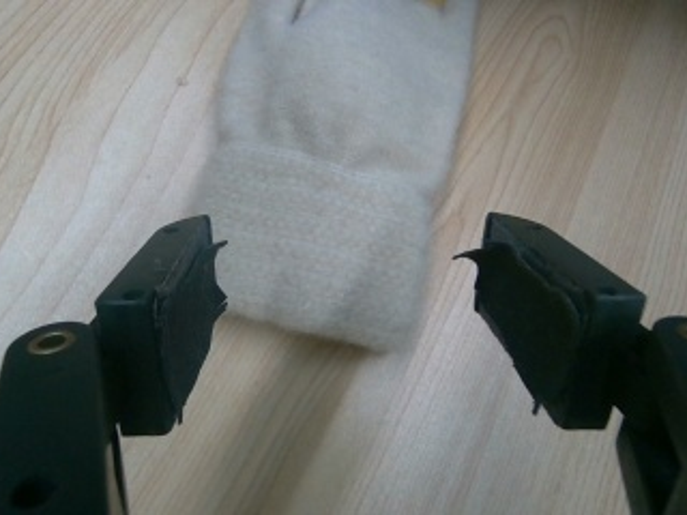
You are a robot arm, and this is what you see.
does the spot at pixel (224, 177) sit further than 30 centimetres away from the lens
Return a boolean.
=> false
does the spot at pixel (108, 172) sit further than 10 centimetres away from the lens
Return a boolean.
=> true
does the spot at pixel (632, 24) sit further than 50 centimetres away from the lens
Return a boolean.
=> false
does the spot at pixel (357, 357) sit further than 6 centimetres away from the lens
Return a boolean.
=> true
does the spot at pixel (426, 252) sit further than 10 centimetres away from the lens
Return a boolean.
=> true
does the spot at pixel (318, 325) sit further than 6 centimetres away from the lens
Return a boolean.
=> true
